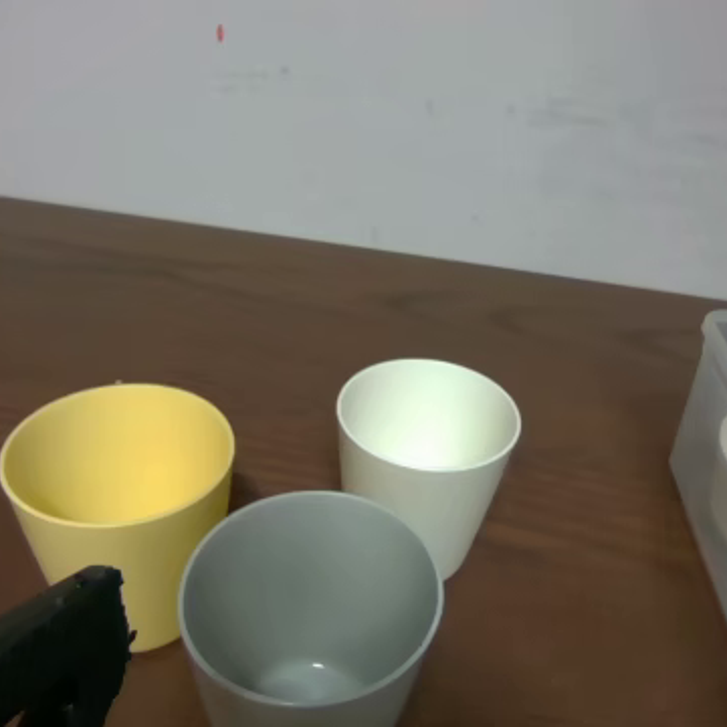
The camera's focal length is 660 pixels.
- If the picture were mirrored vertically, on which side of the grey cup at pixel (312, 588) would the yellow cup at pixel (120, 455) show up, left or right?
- left
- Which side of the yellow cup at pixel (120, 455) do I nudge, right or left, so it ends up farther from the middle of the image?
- right
